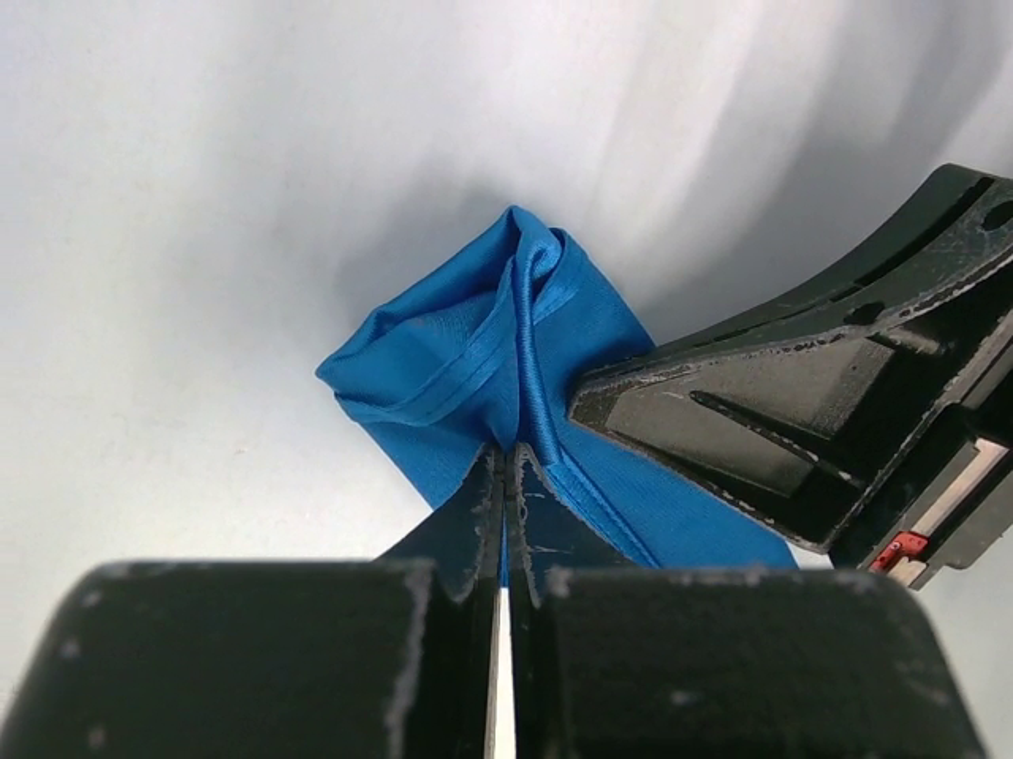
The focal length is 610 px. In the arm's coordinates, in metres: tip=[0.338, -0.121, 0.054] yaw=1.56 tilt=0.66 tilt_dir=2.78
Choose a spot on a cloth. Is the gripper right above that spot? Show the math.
Cloth: pixel (469, 359)
Going straight down, the gripper lands at: (461, 405)
Offset right in the image: about -0.004 m
Offset up in the image: about 0.023 m
Image right, in the arm's axes = (cos(yaw), sin(yaw)) = (cos(1.56), sin(1.56)) = (0.011, 1.000)
Image up, in the arm's axes = (-sin(yaw), cos(yaw)) = (-1.000, 0.011)
Move = offset right * image right + offset up * image up = -0.004 * (0.011, 1.000) + 0.023 * (-1.000, 0.011) = (-0.023, -0.004) m
Target = tip + move = (0.338, -0.121) + (-0.023, -0.004) = (0.315, -0.125) m
Length of the move = sqrt((-0.023)^2 + (-0.004)^2) = 0.023 m
Lined up (within 0.02 m)? 0.023 >= 0.02, so no
